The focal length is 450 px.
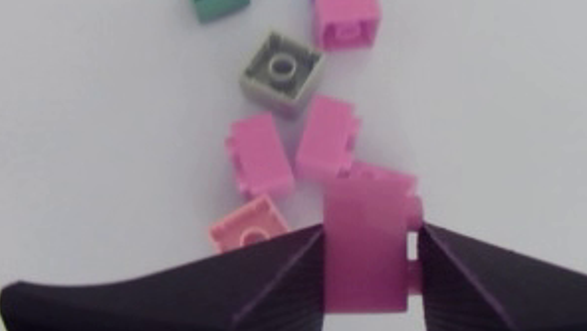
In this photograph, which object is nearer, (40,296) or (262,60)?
(40,296)

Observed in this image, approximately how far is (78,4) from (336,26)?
0.167 m

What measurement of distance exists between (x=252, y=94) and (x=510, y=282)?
0.178 metres

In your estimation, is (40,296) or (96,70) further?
(96,70)

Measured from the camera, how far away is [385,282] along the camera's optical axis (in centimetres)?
10.2

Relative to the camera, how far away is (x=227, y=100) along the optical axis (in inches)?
9.09

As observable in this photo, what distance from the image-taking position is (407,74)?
0.234m

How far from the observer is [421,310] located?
0.647 ft

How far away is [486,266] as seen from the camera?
6.6 cm

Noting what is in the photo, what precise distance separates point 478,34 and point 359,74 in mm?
79

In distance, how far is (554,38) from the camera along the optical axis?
241 mm

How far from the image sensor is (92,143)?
0.225 metres

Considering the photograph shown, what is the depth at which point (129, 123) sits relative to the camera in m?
0.228

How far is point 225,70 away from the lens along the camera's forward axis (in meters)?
0.236

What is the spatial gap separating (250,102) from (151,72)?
0.060 meters

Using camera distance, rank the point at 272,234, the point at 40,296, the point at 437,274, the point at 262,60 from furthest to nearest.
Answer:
the point at 262,60
the point at 272,234
the point at 437,274
the point at 40,296

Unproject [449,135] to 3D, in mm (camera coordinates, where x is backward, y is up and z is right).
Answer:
(-223, 15, 80)

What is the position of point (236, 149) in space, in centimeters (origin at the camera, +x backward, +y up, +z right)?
(-19.3, 0.6, -2.4)

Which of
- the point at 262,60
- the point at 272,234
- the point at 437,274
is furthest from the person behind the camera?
the point at 262,60

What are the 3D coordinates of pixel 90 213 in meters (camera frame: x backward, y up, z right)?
(-0.214, -0.026, -0.105)

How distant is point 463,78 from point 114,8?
212mm

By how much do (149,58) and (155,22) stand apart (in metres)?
0.024

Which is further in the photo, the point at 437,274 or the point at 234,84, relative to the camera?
the point at 234,84
